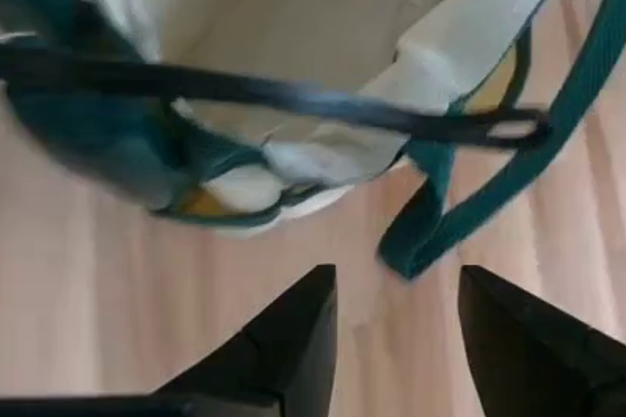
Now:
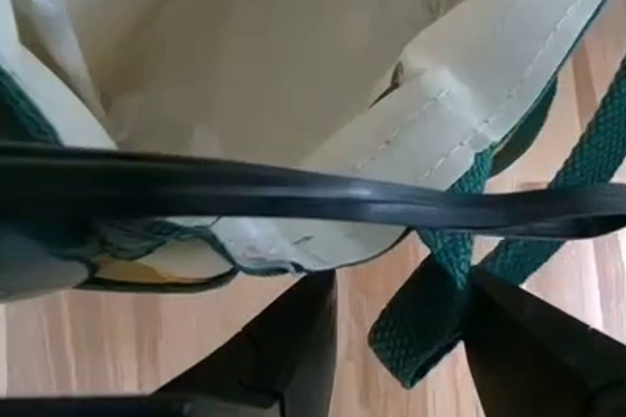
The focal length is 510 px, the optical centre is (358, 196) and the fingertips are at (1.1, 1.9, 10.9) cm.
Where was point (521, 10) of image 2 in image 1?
[488, 2]
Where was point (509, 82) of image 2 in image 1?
[475, 53]
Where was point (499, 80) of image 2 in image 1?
[469, 52]
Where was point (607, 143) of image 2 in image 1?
[573, 102]
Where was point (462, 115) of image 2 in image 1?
[442, 78]
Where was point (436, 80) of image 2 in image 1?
[423, 57]
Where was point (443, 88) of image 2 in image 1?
[427, 61]
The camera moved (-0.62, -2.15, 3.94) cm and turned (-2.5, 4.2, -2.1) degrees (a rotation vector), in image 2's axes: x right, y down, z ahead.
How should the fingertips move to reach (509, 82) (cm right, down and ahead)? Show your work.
In image 1: (475, 53)
Lens distortion: small
Without the rotation = (475, 53) rotated by (2.5, -4.2, 2.1) degrees = (443, 35)
Shift in x = 443 - 509 = -66 px
Pixels from centre = 443 - 358 = 85 px
Depth = (focal length * move right - pixels from centre * move ahead) / shift = (510 * (-0.62) - 85 * 3.94) / (-66) = (-316.2 - 334.9) / (-66) = -651.1 / (-66) = 9.9 cm
Right of the camera = (x - centre x) * depth / focal length = (509 - 358) * 9.9 / 510 = 2.9 cm
Down from the camera = (y - centre y) * depth / focal length = (82 - 196) * 9.9 / 510 = -2.2 cm
From the fingertips = (right, down, depth) - fingertips = (2.9, -2.2, 9.9) - (1.1, 1.9, 10.9) = (1.8, -4.1, -1.0) cm
Between the fingers? no
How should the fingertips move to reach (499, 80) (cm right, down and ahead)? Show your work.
In image 1: (469, 52)
Lens distortion: small
Without the rotation = (469, 52) rotated by (2.5, -4.2, 2.1) degrees = (437, 33)
Shift in x = 437 - 499 = -62 px
Pixels from centre = 437 - 358 = 79 px
Depth = (focal length * move right - pixels from centre * move ahead) / shift = (510 * (-0.62) - 79 * 3.94) / (-62) = (-316.2 - 311.26) / (-62) = -627.46 / (-62) = 10.1 cm
Right of the camera = (x - centre x) * depth / focal length = (499 - 358) * 10.1 / 510 = 2.8 cm
Down from the camera = (y - centre y) * depth / focal length = (80 - 196) * 10.1 / 510 = -2.3 cm
From the fingertips = (right, down, depth) - fingertips = (2.8, -2.3, 10.1) - (1.1, 1.9, 10.9) = (1.7, -4.2, -0.8) cm
Between the fingers? no
